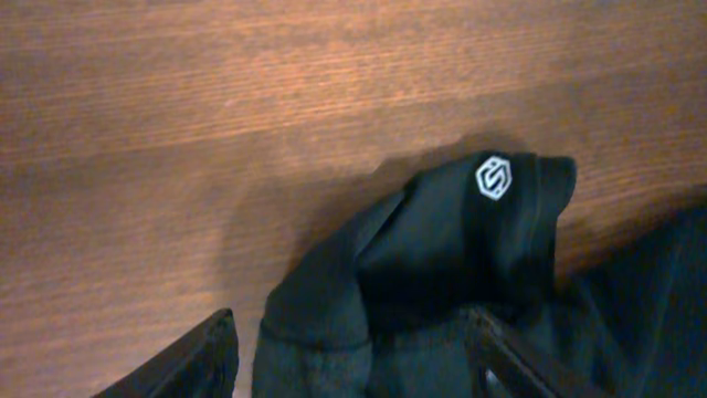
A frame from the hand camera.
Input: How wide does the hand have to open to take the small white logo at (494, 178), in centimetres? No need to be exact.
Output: 2 cm, roughly.
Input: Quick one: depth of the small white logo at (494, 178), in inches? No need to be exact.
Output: 6 in or so.
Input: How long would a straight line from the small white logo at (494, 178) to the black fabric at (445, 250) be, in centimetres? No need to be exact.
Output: About 4 cm, straight-line.
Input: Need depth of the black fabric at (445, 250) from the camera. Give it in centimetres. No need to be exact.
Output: I'd estimate 17 cm.
